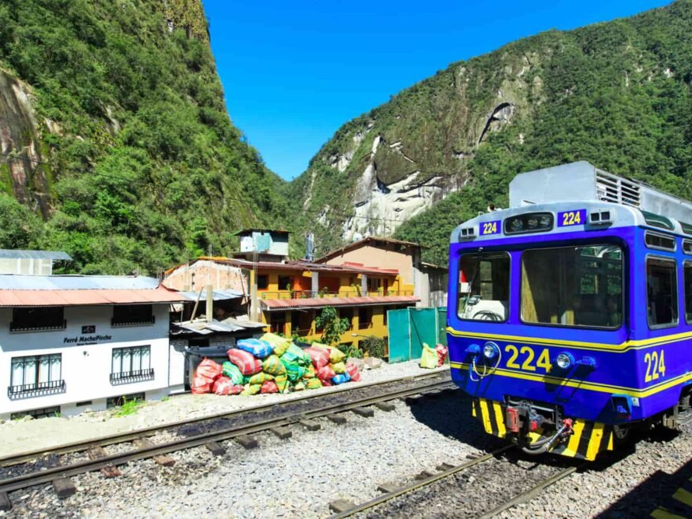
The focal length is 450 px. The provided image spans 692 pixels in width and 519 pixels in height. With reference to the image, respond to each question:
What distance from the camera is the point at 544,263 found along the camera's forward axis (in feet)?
20.3

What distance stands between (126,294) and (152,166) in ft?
85.2

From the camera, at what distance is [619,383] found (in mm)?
5410

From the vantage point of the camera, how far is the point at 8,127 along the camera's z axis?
28.9 m

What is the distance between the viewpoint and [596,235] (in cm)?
564

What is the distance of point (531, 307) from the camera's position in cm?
627

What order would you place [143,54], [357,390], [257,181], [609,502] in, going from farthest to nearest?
[257,181]
[143,54]
[357,390]
[609,502]

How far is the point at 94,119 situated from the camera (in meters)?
35.2

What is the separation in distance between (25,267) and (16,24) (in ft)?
79.7

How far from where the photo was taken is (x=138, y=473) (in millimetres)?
7309

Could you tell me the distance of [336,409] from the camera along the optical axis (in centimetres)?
1060

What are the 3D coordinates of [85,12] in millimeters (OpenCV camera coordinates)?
(-23005, -21775, 39711)

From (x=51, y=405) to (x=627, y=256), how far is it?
566 inches

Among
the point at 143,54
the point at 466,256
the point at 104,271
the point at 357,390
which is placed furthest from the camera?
the point at 143,54

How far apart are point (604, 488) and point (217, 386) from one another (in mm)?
11459

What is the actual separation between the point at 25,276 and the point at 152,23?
1839 inches

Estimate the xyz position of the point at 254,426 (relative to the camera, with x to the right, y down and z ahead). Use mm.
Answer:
(-1916, 3528, 9436)

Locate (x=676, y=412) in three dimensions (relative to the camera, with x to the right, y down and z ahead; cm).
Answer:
(501, 233, 672)

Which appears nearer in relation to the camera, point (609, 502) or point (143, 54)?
point (609, 502)

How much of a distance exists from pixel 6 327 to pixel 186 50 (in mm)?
52404

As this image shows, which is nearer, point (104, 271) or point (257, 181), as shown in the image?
point (104, 271)

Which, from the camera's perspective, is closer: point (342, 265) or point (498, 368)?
point (498, 368)

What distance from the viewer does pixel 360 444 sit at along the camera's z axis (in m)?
8.07
